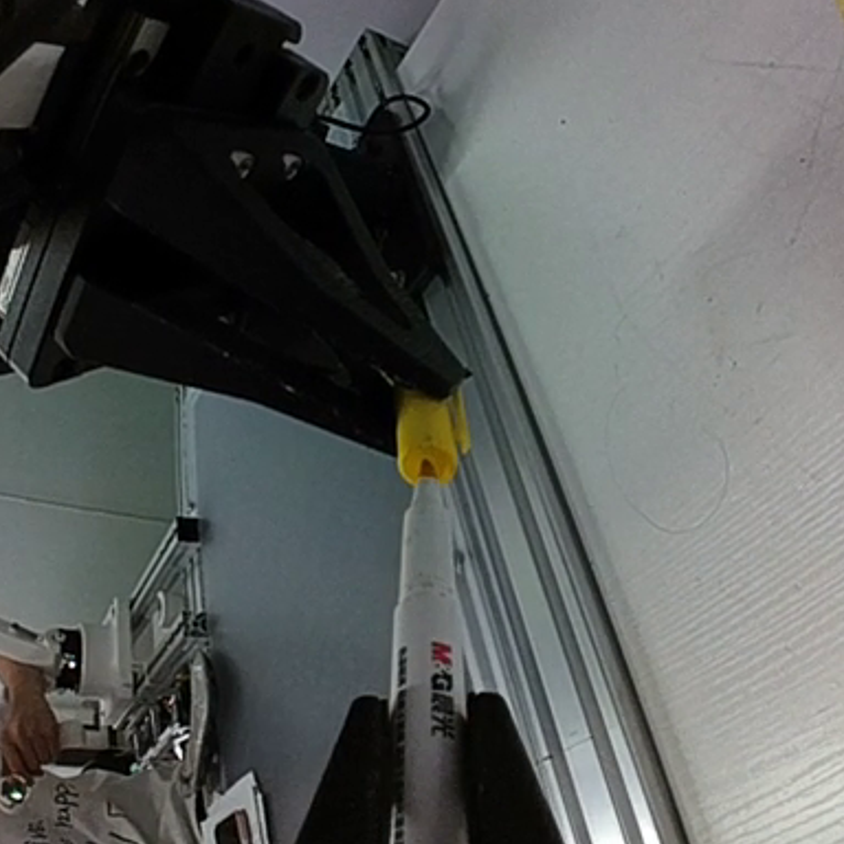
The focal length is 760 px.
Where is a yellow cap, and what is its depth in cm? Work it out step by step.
Pixel: (431, 436)
Endpoints: (397, 438), (468, 436)
Apparent span = √((468 - 397)² + (438 - 436)²) = 71 px
Real span ≈ 1.4 cm
Depth = focal length × real span / apparent span = 760 × 1.4 / 71 = 15.0 cm
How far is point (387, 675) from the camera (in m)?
0.443
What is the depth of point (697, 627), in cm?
28.4
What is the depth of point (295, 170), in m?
0.171
